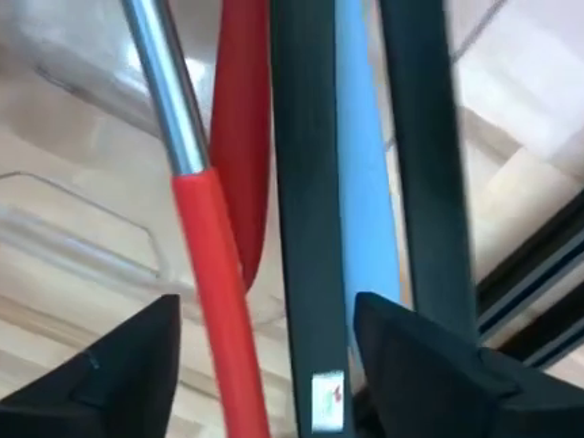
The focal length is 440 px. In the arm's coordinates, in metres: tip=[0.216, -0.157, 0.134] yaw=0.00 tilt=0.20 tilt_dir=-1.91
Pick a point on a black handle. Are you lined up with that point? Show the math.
Black handle: at (298, 204)
Spot straight below the gripper: (276, 244)
Offset right in the picture: about 0.006 m
Offset up in the picture: about 0.012 m
Picture right, in the arm's axes = (cos(yaw), sin(yaw)) = (cos(0.00), sin(0.00)) = (1.000, 0.000)
Picture up, in the arm's axes = (-sin(yaw), cos(yaw)) = (0.000, 1.000)
Move = offset right * picture right + offset up * picture up = 0.006 * (1.000, 0.000) + 0.012 * (0.000, 1.000) = (0.006, 0.012) m
Target = tip + move = (0.216, -0.157) + (0.006, 0.012) = (0.222, -0.145) m
Length of the move = sqrt(0.006^2 + 0.012^2) = 0.013 m
Lined up (within 0.02 m)? 0.013 < 0.02, so yes
